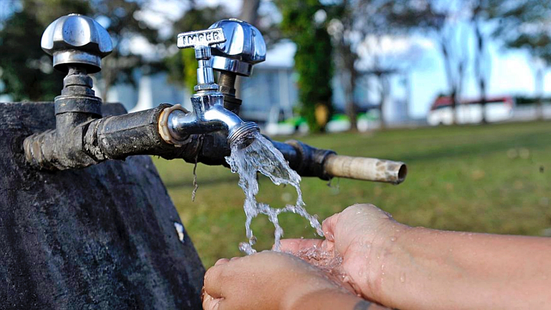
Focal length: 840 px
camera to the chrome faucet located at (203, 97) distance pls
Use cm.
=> 78.3
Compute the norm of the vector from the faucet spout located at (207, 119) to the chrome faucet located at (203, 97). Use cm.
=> 2.2
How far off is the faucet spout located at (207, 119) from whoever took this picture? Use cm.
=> 77.8
